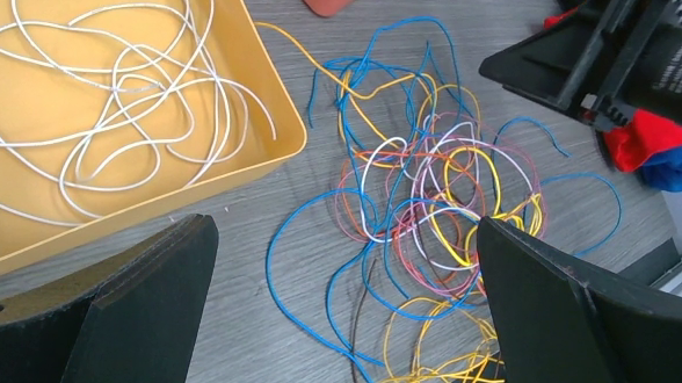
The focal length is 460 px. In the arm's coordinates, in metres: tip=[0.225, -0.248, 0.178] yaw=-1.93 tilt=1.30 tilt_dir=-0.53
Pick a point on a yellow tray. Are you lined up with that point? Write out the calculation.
Yellow tray: pixel (34, 105)
Spot straight below the gripper: (209, 287)
Gap right in the picture ≈ -0.109 m
Gap up in the picture ≈ 0.091 m
Picture right, in the arm's axes = (cos(yaw), sin(yaw)) = (cos(-1.93), sin(-1.93)) = (-0.352, -0.936)
Picture up, in the arm's axes = (-sin(yaw), cos(yaw)) = (0.936, -0.352)
Move = gap right × picture right + gap up × picture up = -0.109 × (-0.352, -0.936) + 0.091 × (0.936, -0.352) = (0.124, 0.070) m
Target = tip + move = (0.225, -0.248) + (0.124, 0.070) = (0.349, -0.178) m
Distance to move = √(0.124² + 0.070²) = 0.142 m
Lined up (within 0.02 m)? 0.142 ≥ 0.02, so no
